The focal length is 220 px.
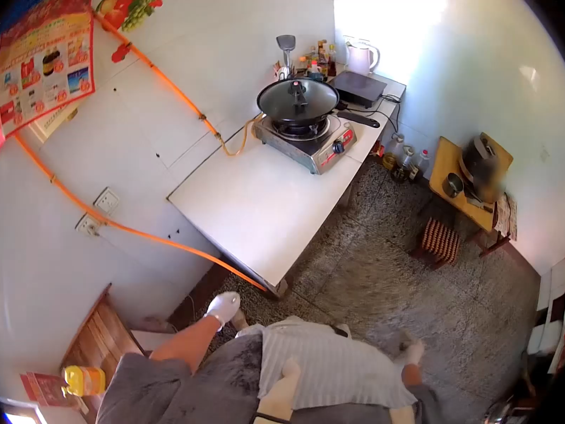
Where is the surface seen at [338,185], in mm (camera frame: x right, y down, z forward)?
(211, -99, 796)

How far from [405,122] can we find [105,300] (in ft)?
7.547

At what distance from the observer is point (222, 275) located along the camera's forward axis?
140.5 cm

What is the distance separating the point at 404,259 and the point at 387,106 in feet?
3.377

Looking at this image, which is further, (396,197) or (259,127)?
(396,197)

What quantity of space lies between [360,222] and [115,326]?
1647 mm

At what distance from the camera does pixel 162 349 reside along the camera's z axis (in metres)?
0.294

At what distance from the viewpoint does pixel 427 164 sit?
1592 mm

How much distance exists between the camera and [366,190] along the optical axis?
5.533 ft

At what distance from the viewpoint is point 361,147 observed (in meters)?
0.899

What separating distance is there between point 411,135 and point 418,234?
2.619ft

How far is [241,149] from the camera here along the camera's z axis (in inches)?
34.67

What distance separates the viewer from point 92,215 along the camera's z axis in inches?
21.33

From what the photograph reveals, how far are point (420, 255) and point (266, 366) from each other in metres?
1.562

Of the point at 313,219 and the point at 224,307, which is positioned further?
the point at 313,219

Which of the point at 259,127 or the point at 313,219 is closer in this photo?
the point at 313,219

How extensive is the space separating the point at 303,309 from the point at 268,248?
0.732 meters

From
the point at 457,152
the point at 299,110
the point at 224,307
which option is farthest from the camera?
the point at 457,152

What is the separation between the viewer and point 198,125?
76.6 centimetres

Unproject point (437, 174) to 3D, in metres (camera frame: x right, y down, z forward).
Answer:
(1.044, -0.248, 1.169)

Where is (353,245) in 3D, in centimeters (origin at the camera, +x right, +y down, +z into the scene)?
(50.6, 23.7, 146.8)

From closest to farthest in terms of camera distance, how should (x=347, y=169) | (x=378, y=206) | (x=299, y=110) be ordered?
1. (x=299, y=110)
2. (x=347, y=169)
3. (x=378, y=206)

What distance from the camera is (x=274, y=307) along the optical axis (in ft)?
4.213
